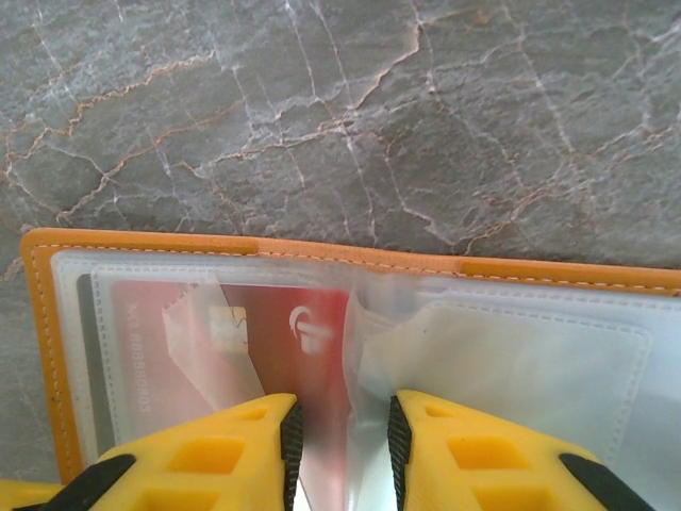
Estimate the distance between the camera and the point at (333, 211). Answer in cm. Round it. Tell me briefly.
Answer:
Looks like 9 cm.
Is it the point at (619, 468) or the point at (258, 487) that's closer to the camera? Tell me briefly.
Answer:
It's the point at (258, 487).
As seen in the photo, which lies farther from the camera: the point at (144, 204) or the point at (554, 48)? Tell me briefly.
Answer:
I'd go with the point at (144, 204).
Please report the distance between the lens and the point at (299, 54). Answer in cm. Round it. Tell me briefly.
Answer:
I'd say 8 cm.
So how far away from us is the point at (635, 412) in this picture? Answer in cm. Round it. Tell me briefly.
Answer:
8 cm from the camera.
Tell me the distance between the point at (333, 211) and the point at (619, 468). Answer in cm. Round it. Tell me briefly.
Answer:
Roughly 8 cm in a straight line.
